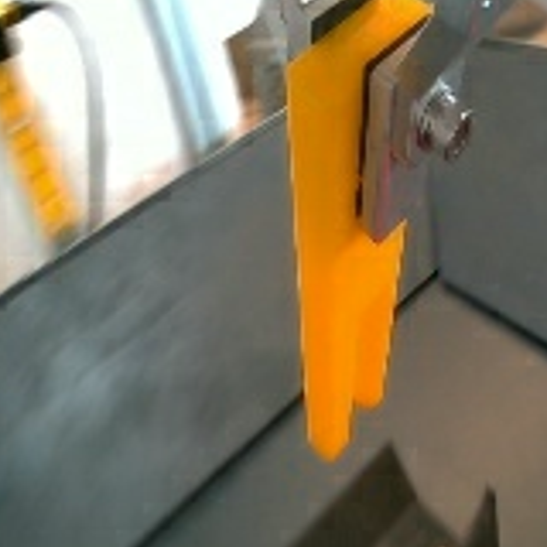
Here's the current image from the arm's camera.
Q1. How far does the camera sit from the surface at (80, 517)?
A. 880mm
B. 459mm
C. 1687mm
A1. B

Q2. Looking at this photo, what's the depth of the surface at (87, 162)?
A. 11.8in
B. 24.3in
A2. B

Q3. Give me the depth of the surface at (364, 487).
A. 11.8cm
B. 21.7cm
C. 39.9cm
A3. C

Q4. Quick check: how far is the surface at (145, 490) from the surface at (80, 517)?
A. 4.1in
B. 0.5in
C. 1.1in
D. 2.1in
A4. D

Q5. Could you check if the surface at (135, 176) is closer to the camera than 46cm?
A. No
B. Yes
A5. A

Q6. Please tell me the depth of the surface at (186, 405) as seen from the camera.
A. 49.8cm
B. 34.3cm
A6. A

